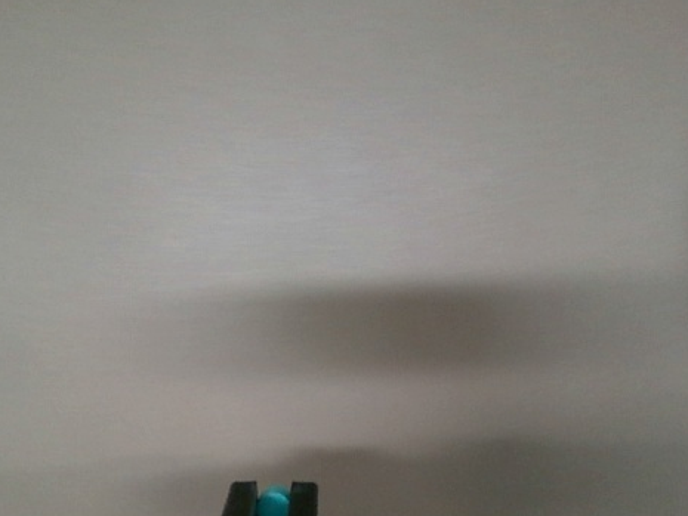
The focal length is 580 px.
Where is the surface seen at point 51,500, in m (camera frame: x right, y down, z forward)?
(-0.113, 0.093, 0.206)

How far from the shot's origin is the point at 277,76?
0.204 m

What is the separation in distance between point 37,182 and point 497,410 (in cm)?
18.6

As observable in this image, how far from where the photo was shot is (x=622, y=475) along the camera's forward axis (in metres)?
0.202

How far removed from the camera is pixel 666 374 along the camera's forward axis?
0.201 meters

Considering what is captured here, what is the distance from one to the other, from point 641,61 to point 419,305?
10.9 cm

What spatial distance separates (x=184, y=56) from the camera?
0.672 feet

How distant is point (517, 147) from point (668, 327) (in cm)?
8.1

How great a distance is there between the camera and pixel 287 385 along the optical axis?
0.671ft

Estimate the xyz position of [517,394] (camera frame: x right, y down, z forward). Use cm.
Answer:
(6.1, 4.8, 20.2)

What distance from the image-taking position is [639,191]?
7.91 inches

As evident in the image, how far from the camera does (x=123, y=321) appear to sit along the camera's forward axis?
8.10 inches

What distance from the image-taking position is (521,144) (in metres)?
0.202

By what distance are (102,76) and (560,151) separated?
163 millimetres

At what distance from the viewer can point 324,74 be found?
0.204m

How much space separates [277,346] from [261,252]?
0.035 meters

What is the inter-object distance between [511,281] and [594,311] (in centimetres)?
3.0

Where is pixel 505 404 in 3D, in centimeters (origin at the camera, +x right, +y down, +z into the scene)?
(5.7, 5.2, 20.3)
